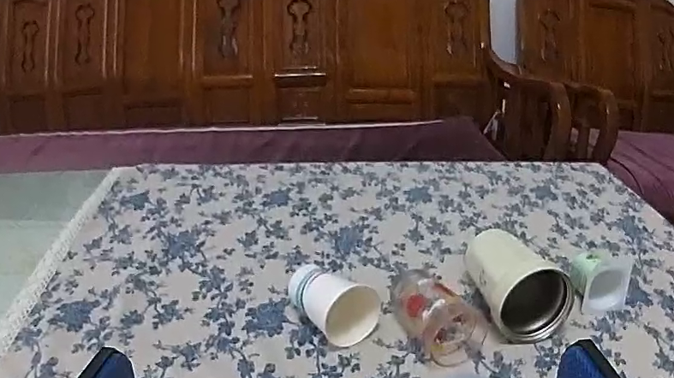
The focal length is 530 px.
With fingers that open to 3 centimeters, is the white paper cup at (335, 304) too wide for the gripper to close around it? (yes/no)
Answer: yes
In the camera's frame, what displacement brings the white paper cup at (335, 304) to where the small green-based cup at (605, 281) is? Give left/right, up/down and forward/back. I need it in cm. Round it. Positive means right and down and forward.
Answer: 32, -1, 6
